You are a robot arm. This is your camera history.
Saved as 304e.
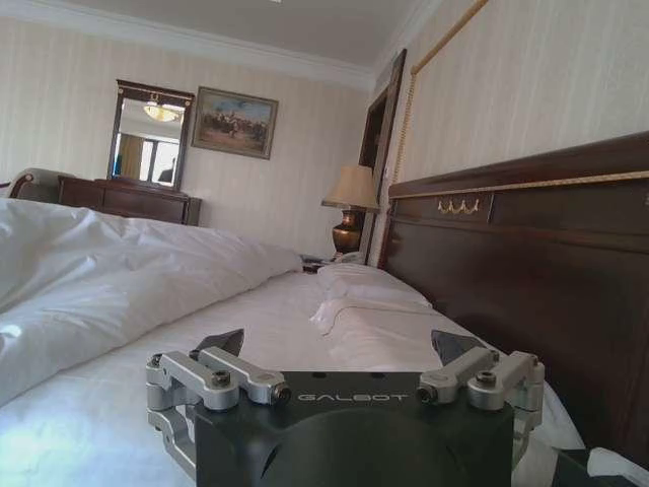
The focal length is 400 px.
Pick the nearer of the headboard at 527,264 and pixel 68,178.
It's the headboard at 527,264.
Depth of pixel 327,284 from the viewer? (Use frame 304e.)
About 1.88 m.
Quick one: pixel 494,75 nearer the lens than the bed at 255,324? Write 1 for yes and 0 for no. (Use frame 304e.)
0
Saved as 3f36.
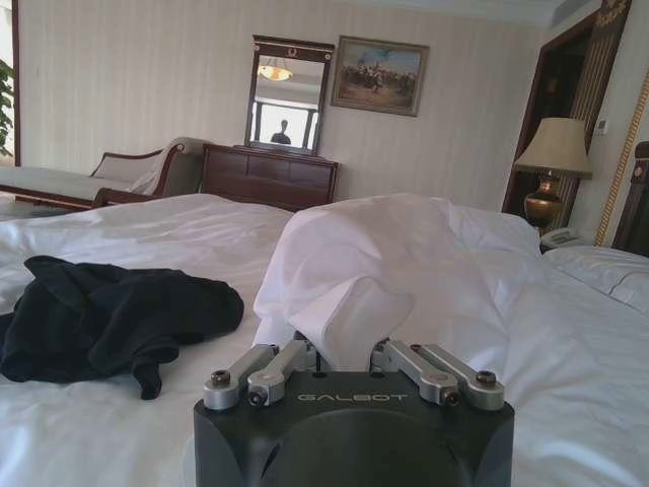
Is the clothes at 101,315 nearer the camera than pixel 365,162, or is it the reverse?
The clothes at 101,315, by the look of it.
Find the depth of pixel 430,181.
Around 3.71 m.
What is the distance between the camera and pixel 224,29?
Pixel 224,29 sits about 3.62 m away.
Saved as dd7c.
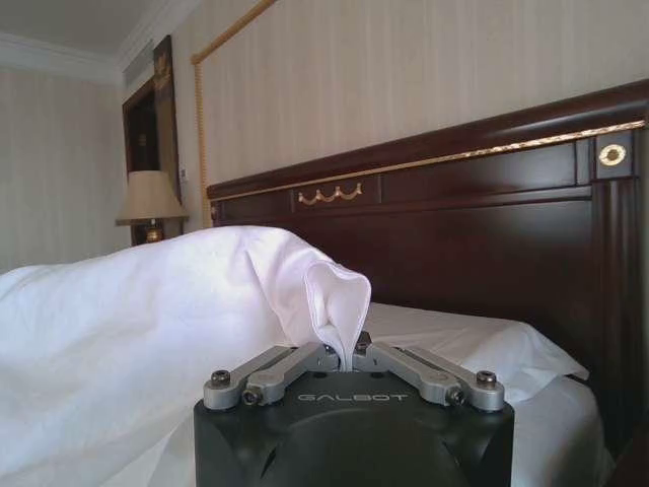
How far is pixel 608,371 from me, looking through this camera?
0.86 m from the camera.
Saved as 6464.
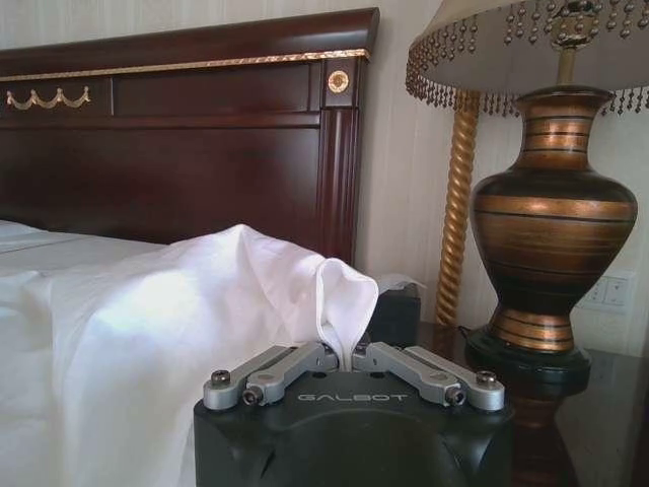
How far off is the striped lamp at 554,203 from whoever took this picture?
Depth: 0.47 m.
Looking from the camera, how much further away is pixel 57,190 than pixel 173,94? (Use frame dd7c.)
Estimated 0.57 m.
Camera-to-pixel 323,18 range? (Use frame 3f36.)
About 3.52 m.
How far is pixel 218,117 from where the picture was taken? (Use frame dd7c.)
Close to 2.22 m.
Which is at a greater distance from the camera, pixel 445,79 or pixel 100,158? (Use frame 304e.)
Probably pixel 100,158.
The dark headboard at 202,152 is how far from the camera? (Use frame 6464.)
Roughly 0.94 m from the viewpoint.
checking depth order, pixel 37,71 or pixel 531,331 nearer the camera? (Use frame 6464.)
Pixel 531,331 is closest.
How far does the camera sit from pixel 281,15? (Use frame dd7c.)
1.74 m, roughly.
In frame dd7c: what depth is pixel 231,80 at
I'd estimate 2.08 m.
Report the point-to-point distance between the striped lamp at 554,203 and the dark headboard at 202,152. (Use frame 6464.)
My estimate is 0.75 m.
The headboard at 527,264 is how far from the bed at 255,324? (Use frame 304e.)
My estimate is 0.79 m.
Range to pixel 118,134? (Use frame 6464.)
It's 1.01 m away.
